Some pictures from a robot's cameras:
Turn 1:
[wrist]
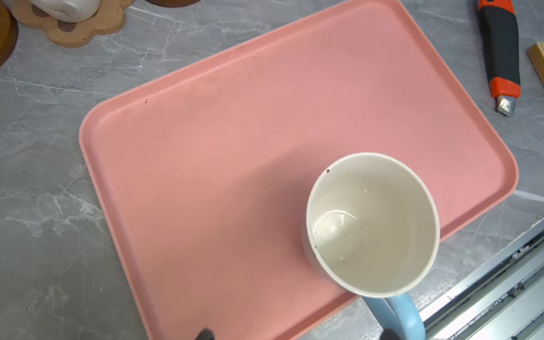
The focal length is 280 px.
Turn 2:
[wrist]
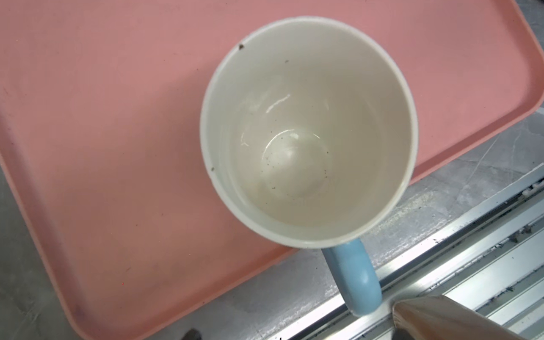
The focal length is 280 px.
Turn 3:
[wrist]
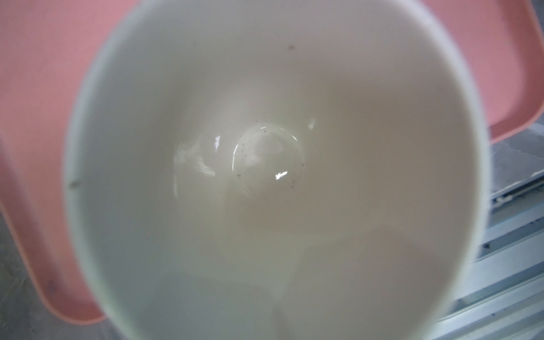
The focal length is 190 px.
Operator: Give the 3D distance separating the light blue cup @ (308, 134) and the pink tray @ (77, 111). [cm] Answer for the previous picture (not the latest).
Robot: about 16.7 centimetres
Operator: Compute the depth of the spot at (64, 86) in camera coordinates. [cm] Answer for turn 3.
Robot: about 14.2 centimetres
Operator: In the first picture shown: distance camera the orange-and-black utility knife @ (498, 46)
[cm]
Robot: about 31.7 centimetres
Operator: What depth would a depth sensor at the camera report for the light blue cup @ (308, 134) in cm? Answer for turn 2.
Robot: about 20.0 centimetres
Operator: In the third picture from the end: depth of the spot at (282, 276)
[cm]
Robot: about 25.6 centimetres
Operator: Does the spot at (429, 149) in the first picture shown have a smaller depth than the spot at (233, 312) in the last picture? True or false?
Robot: false
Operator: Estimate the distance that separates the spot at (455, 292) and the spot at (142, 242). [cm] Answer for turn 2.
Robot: about 23.3 centimetres
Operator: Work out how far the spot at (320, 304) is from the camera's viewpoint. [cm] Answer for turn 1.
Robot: about 24.7 centimetres
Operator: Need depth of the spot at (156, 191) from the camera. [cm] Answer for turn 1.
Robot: about 28.4 centimetres
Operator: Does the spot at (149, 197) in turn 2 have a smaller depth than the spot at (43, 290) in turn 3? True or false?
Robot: false
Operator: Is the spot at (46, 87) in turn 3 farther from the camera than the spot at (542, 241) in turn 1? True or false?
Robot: false
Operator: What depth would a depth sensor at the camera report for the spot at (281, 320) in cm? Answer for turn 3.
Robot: about 6.1 centimetres
